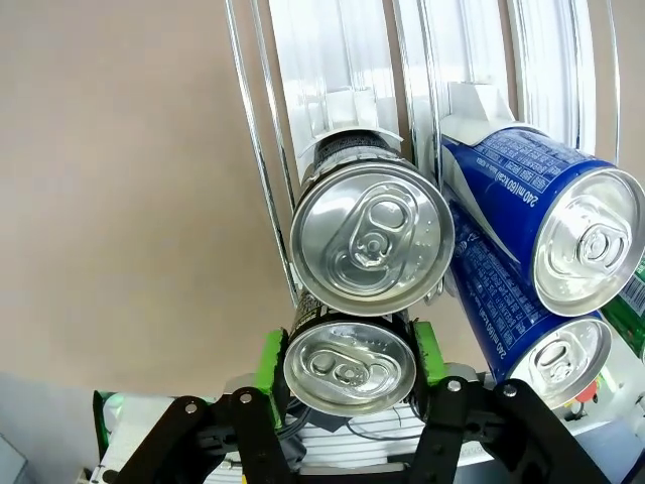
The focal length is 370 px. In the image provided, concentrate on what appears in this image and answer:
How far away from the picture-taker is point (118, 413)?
0.494 meters

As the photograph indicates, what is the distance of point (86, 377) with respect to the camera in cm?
32.9

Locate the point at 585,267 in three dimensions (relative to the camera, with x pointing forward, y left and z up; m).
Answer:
(0.095, -0.084, -0.007)

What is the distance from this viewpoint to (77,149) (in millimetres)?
220

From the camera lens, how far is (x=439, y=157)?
0.195 metres

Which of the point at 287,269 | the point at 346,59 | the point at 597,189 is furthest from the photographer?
the point at 287,269

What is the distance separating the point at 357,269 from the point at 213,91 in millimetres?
158

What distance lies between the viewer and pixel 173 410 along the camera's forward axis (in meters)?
0.099

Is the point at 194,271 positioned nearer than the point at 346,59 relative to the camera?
No

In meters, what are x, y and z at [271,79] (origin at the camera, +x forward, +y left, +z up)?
(0.201, 0.030, 0.100)

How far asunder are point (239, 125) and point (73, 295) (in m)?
0.223

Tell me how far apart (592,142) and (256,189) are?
23.9 cm

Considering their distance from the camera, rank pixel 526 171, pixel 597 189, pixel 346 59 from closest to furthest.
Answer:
pixel 597 189, pixel 526 171, pixel 346 59

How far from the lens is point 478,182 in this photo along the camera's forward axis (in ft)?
0.449

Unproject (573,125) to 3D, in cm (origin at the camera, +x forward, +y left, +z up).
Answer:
(19.8, -17.2, 8.2)

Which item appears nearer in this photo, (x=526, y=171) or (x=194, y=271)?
(x=526, y=171)

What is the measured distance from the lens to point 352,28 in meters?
0.182

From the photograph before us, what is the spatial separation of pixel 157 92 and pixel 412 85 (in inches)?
6.27

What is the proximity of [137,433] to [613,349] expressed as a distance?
0.770m

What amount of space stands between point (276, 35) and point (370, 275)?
6.01 inches

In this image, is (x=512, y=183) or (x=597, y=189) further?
(x=512, y=183)

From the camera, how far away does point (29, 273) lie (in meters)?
0.270

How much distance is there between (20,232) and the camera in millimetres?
251
